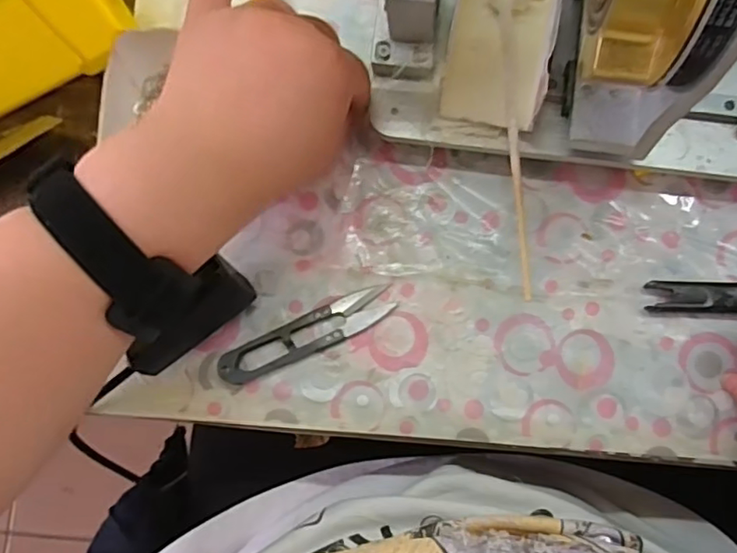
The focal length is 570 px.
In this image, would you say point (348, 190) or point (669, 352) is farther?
point (348, 190)

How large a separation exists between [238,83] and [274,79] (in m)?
0.015

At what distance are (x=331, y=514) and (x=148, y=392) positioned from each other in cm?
12.4

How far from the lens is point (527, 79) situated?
0.315 m

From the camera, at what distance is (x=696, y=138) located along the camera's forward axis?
0.309 m

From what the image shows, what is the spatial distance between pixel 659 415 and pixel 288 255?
0.766ft

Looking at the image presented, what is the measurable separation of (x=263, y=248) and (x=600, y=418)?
0.217 meters

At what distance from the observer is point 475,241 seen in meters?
0.333

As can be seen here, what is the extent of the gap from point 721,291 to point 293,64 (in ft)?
0.832

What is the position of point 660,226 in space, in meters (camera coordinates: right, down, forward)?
(0.174, -0.030, 0.322)

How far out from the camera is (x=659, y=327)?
30.4 cm

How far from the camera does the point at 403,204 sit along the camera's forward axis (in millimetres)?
342

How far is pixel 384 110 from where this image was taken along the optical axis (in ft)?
1.101

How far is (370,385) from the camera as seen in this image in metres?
0.321

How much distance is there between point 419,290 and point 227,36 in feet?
0.501

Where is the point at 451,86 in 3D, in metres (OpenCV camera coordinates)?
(0.048, -0.103, 0.327)

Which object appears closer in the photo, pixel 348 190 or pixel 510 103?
pixel 510 103

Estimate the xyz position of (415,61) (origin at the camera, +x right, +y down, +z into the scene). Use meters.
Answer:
(0.028, -0.115, 0.329)

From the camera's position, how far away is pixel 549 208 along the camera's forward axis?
33.3 cm

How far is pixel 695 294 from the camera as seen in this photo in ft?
0.986

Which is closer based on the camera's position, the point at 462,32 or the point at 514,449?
the point at 514,449
